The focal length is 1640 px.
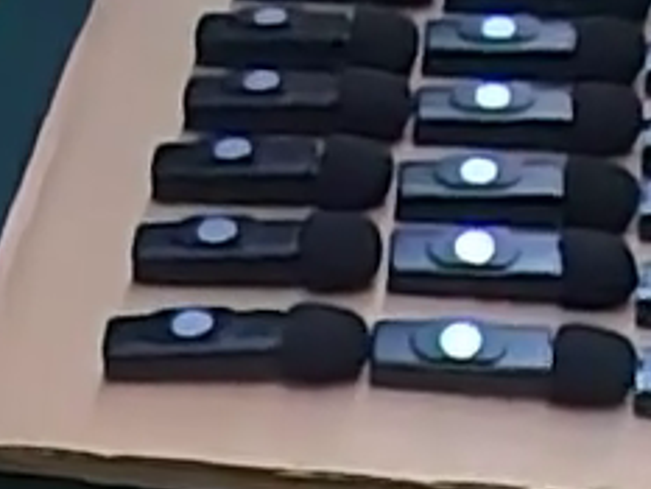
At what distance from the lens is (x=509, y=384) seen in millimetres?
400

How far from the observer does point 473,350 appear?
1.309 feet

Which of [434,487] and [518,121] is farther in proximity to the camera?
[518,121]

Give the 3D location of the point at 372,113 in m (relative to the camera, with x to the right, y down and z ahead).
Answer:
(0.014, -0.037, 0.470)

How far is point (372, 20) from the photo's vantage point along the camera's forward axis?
49.3cm

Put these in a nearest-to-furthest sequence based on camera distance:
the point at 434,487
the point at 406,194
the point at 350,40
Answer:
the point at 434,487 → the point at 406,194 → the point at 350,40

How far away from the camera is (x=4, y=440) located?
39.9 centimetres

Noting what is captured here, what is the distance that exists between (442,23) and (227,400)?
14.5 cm

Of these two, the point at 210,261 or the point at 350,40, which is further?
the point at 350,40

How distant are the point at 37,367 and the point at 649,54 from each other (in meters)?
0.200

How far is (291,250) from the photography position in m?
0.426

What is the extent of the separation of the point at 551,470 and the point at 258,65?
0.519ft

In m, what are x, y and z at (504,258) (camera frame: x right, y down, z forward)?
(0.046, 0.004, 0.418)

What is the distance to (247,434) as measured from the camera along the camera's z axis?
1.309ft

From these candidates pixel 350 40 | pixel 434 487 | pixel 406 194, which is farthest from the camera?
pixel 350 40

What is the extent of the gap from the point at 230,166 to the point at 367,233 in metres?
0.046

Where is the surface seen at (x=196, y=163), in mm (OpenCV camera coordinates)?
(-35, -22, 451)

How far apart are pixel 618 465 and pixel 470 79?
0.134 metres

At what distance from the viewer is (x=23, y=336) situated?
1.370 feet

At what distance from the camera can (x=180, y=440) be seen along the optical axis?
0.399 m

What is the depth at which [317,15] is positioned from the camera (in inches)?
19.50

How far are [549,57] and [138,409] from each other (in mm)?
164

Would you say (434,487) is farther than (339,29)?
No
